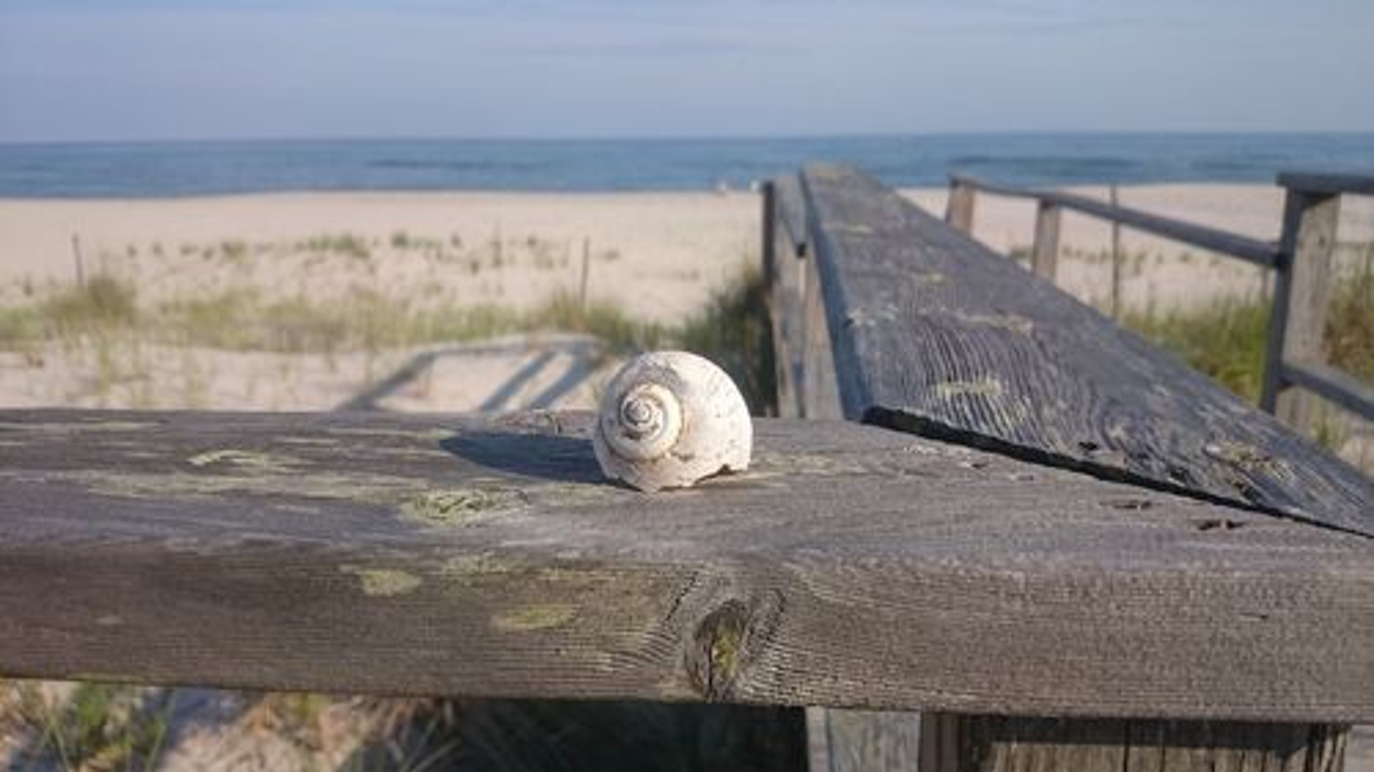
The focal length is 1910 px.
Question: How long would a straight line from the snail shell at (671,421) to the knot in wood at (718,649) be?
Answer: 84 millimeters

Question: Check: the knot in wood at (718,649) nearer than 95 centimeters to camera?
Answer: Yes

